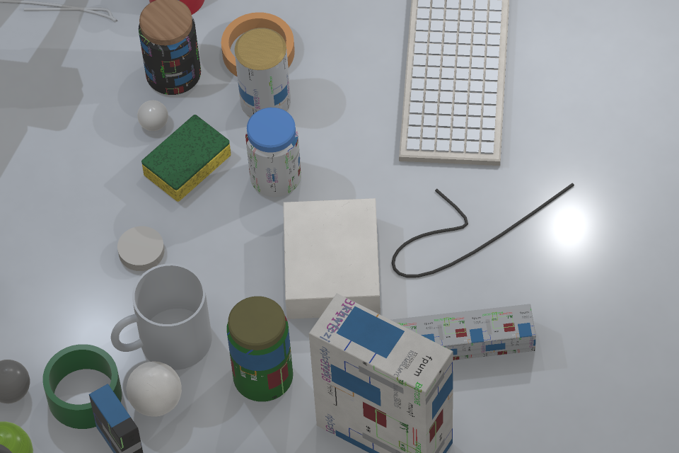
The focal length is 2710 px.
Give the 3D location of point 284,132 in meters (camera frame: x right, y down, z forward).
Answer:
(-0.068, -0.117, 3.367)

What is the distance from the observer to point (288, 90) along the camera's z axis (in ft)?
11.467

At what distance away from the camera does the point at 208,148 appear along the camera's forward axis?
11.347 feet

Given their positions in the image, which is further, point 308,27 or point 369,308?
point 308,27

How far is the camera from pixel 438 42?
11.672 feet

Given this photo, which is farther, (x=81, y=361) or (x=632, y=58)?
(x=632, y=58)

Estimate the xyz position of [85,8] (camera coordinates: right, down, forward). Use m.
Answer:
(-0.339, -0.292, 3.623)

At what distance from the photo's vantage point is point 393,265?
338.9 centimetres

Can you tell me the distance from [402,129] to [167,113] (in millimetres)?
305

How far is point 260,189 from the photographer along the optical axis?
3.443 meters

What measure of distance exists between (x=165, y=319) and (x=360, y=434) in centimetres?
30.5

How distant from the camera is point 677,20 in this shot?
358.4 cm

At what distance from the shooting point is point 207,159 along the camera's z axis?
3.449 meters

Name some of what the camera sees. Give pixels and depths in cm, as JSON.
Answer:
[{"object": "ball", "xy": [13, 381], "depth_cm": 326.7}]

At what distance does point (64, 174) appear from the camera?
11.433 feet

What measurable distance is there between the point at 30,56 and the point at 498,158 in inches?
25.27

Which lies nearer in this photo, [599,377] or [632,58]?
[599,377]

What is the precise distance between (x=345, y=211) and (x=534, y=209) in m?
0.244
